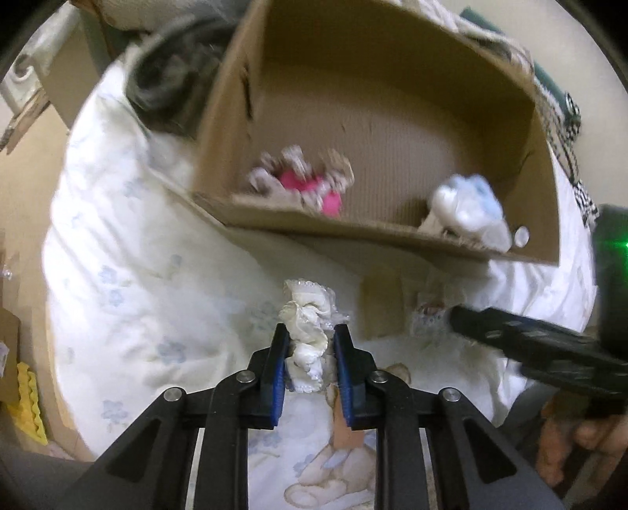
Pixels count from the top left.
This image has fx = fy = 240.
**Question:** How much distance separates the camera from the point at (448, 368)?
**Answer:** 0.182m

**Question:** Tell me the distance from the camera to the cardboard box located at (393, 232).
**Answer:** 0.100m

